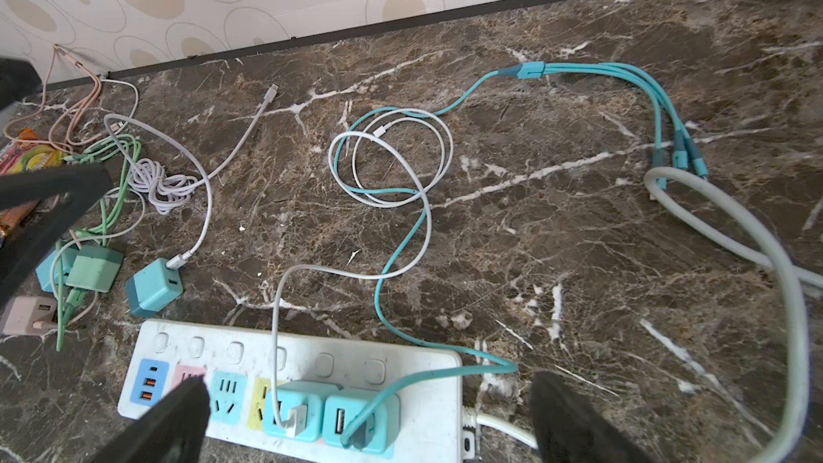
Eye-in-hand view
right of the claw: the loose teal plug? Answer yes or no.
no
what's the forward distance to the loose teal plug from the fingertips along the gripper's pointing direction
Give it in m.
0.202
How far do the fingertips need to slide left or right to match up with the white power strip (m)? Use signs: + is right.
0.042
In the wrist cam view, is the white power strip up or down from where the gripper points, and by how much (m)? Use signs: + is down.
0.126
